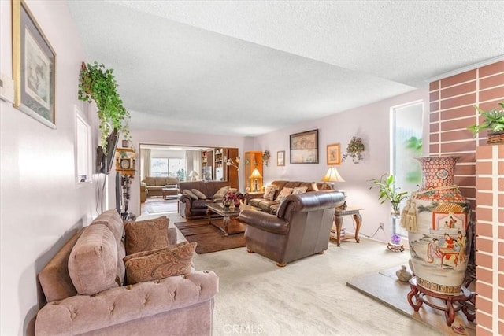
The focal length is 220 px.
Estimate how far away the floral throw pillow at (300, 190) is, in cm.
491.8
